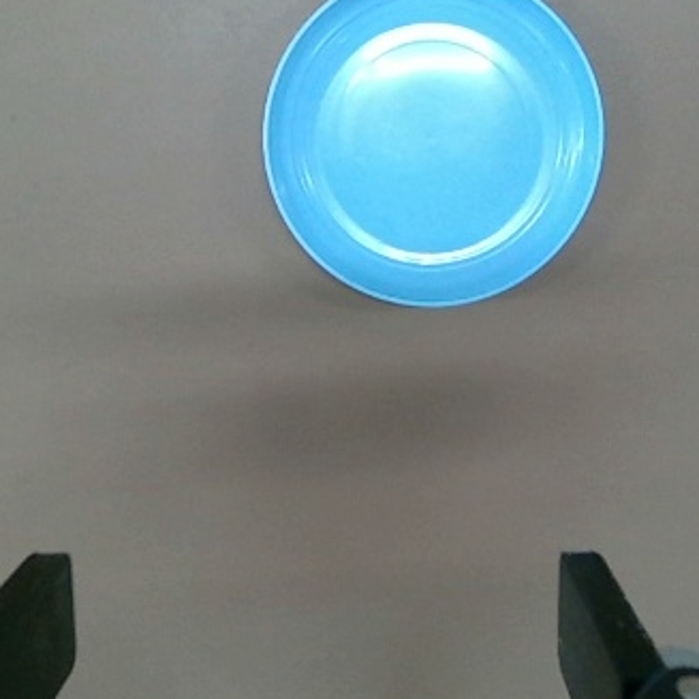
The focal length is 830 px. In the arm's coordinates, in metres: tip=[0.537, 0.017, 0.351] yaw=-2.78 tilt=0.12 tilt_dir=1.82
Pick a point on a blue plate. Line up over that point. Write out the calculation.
Blue plate: pixel (437, 129)
Where the gripper would land: (360, 242)
Offset right in the image ≈ 0.048 m
Offset up in the image ≈ 0.067 m
Image right, in the arm's axes = (cos(yaw), sin(yaw)) = (cos(-2.78), sin(-2.78)) = (-0.935, -0.354)
Image up, in the arm's axes = (-sin(yaw), cos(yaw)) = (0.354, -0.935)
Move = offset right × image right + offset up × image up = 0.048 × (-0.935, -0.354) + 0.067 × (0.354, -0.935) = (-0.021, -0.080) m
Target = tip + move = (0.537, 0.017) + (-0.021, -0.080) = (0.516, -0.063) m
Distance to move = √((-0.021)² + (-0.080)²) = 0.083 m
Lined up before moving (within 0.02 m)? 0.083 ≥ 0.02, so no
